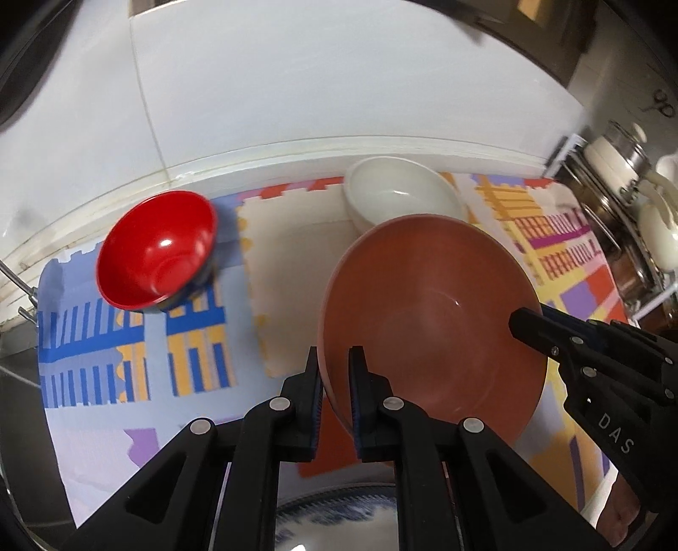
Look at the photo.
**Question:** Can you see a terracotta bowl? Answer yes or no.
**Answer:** Yes.

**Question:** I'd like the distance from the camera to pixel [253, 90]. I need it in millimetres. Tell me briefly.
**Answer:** Pixel [253, 90] lies at roughly 178 mm from the camera.

